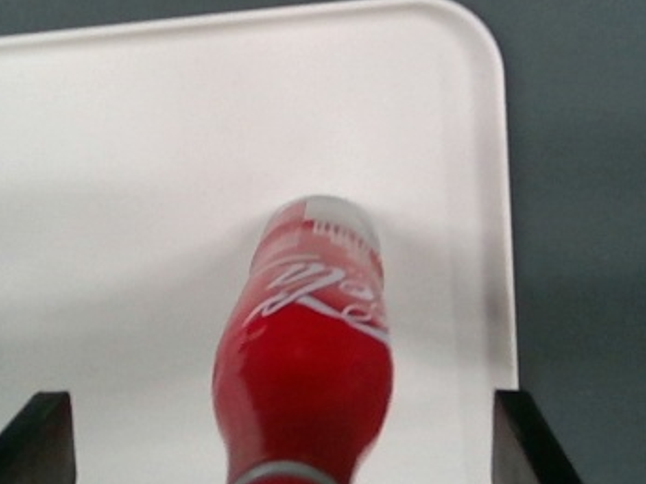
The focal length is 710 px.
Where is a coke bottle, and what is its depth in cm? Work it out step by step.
Location: (303, 401)
Edges: (213, 396), (388, 405)
Size in pixels = √((388 - 213)² + (405 - 396)²) = 175 px
Real size ≈ 4.4 cm
Distance from the camera = focal length × real size / size in pixels = 710 × 4.4 / 175 = 17.9 cm
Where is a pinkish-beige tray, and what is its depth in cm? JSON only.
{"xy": [0, 180], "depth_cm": 30.4}
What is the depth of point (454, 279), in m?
0.309
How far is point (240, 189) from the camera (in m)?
0.303
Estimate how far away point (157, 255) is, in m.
0.310
